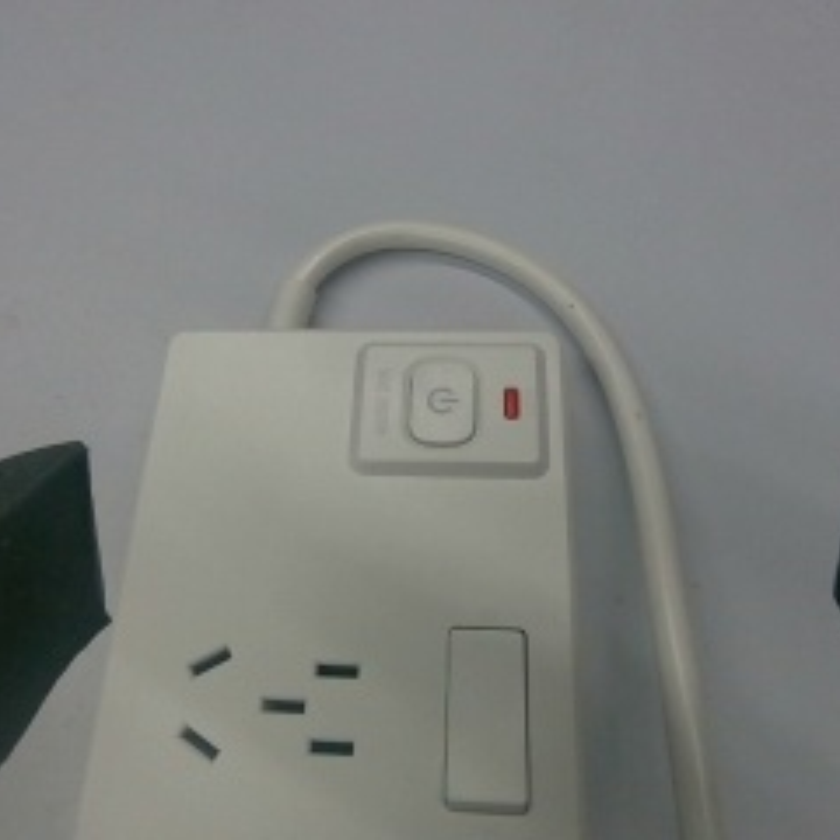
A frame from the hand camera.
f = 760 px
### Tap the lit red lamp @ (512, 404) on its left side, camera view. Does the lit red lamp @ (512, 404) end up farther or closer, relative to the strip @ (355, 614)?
farther

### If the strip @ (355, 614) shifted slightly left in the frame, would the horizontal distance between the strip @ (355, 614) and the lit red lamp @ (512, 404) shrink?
no

